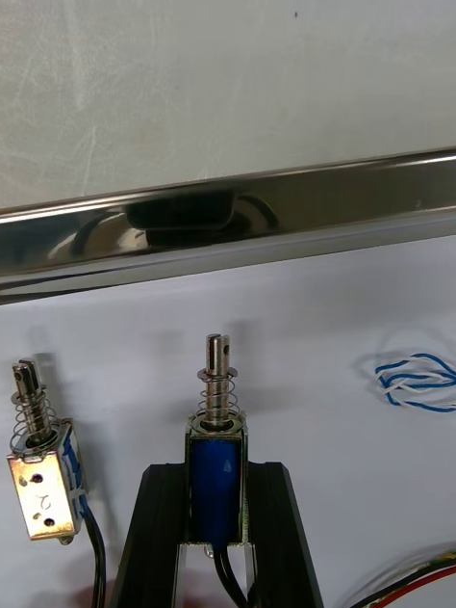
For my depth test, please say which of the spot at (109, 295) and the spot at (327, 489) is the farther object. the spot at (327, 489)
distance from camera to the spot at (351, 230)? 79 millimetres
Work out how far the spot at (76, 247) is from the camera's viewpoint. 70 millimetres
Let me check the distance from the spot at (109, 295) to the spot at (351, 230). 64 millimetres
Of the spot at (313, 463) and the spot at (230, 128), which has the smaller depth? the spot at (230, 128)
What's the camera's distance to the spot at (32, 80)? 86 millimetres
